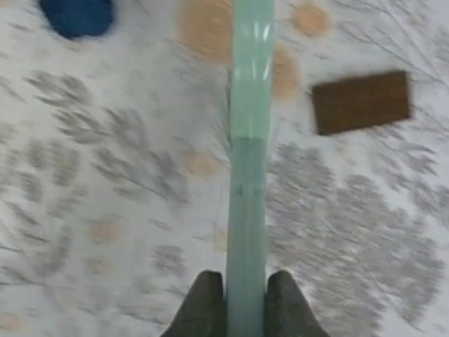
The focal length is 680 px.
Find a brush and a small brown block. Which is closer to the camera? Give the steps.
Brush: pixel (253, 52), depth ≈ 15.3 cm
Small brown block: pixel (364, 102), depth ≈ 39.2 cm
Comparison: 15.3 < 39.2
Closer: brush
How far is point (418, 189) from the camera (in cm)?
42.9
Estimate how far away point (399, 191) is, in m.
0.424
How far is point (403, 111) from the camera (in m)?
0.400
